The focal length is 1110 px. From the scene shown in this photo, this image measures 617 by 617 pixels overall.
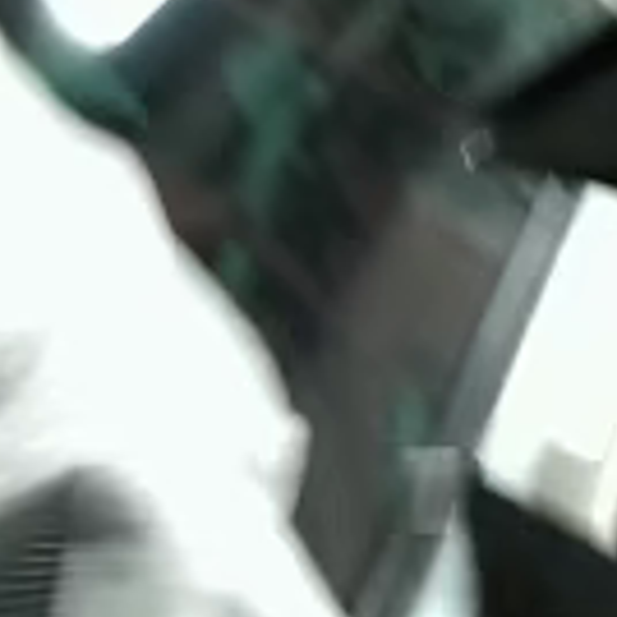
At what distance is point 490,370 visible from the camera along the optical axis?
0.77m

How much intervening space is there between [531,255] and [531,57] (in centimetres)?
19.6

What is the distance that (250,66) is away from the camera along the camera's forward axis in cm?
75.3

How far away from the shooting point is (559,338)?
792 mm

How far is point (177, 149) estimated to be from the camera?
2.257 feet

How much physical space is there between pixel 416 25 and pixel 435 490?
0.38 m

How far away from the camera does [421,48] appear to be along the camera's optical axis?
2.833 feet

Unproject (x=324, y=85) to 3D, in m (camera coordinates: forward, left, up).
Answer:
(0.788, -0.011, 0.158)

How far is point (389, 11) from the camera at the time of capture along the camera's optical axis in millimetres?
860

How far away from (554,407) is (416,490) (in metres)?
0.13

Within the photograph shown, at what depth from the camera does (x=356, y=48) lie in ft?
2.70

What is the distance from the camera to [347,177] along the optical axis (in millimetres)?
765

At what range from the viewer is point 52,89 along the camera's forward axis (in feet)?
2.14

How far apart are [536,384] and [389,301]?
0.385 feet

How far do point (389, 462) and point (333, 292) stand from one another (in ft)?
0.38

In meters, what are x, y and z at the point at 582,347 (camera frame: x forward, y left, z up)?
(0.801, -0.196, -0.028)

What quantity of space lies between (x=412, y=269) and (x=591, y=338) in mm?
150

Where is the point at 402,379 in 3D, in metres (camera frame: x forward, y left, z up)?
(0.722, -0.061, -0.046)
